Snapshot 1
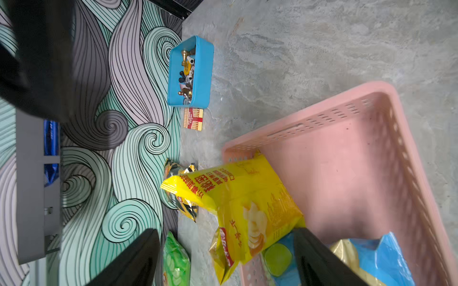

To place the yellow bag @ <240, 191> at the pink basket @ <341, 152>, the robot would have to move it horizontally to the right in the image.
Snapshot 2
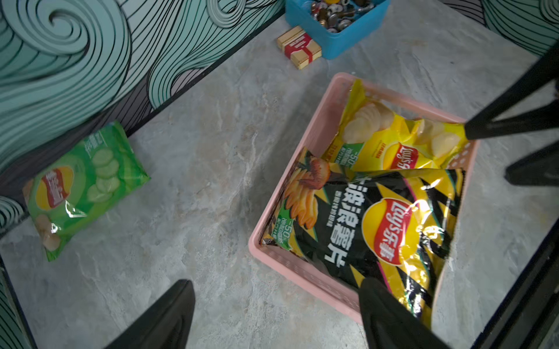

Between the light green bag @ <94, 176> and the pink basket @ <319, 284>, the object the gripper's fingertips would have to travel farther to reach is the light green bag.
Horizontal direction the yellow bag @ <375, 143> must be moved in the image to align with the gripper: left.
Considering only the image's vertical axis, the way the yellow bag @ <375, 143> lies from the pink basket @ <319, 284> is up.
